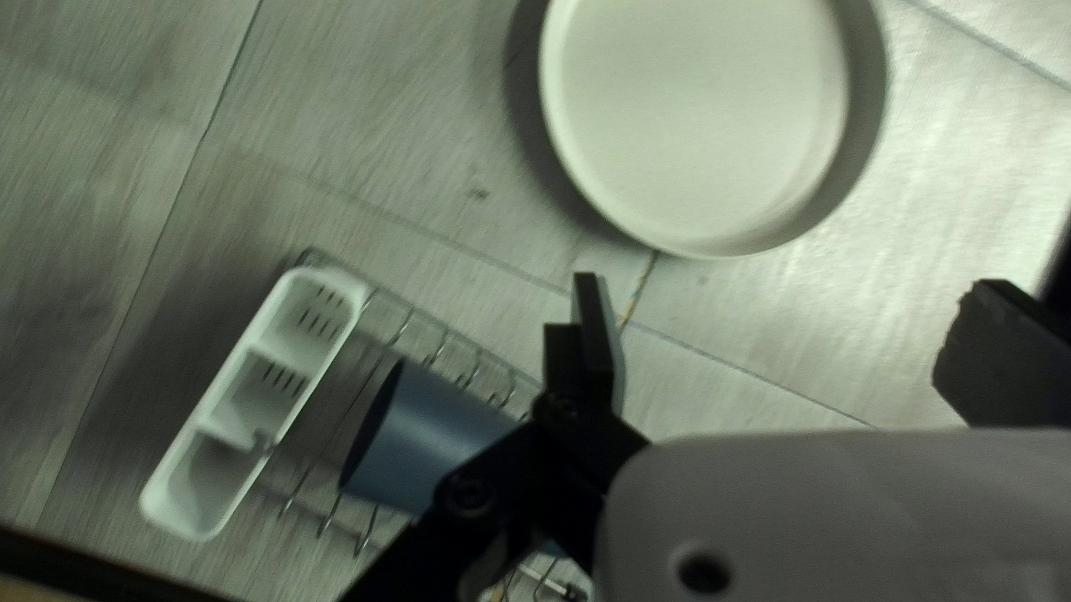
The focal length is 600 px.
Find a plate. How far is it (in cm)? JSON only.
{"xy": [712, 95], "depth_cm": 44.9}
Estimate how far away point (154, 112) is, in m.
0.397
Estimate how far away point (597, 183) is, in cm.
44.1
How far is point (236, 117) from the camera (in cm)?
40.5
